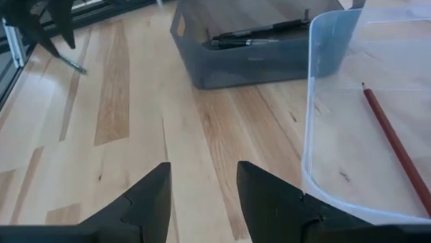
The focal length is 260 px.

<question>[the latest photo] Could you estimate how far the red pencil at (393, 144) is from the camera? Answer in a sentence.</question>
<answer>The estimated depth of the red pencil at (393, 144) from the camera is 218 millimeters.</answer>
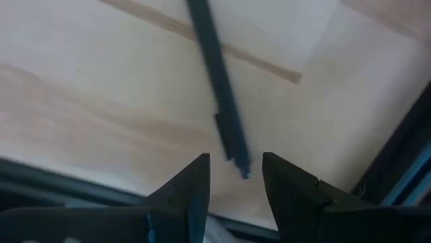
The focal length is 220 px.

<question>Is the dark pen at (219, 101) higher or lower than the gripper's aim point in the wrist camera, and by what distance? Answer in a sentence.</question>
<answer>In the tool frame, the up-or-down offset from the tool line to the dark pen at (219, 101) is 24 millimeters up.</answer>
